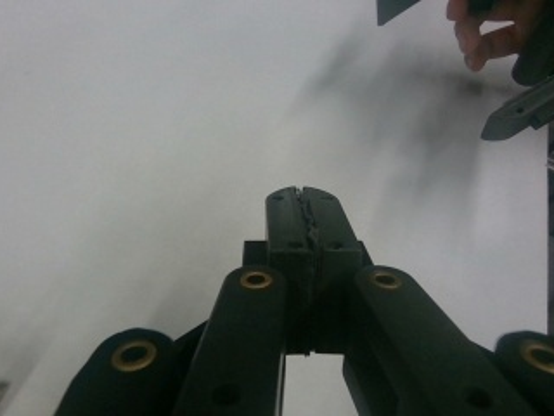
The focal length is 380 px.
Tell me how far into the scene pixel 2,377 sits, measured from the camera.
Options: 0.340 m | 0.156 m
0.156 m

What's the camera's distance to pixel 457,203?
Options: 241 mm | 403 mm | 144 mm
241 mm

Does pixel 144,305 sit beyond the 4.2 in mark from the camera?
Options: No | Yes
Yes

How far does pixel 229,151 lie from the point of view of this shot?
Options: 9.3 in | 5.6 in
9.3 in

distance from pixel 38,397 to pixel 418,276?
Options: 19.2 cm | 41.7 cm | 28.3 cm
19.2 cm

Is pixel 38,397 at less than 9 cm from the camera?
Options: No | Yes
No

